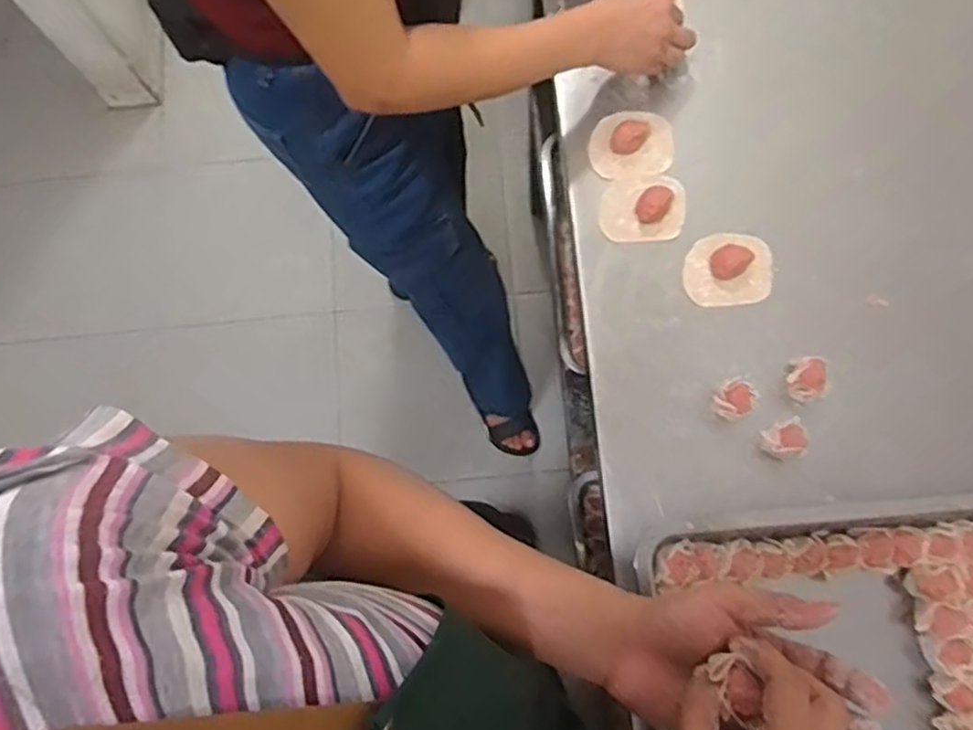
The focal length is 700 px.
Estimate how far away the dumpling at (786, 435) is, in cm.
63.3
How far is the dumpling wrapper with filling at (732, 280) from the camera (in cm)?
68.4
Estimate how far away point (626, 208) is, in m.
0.694
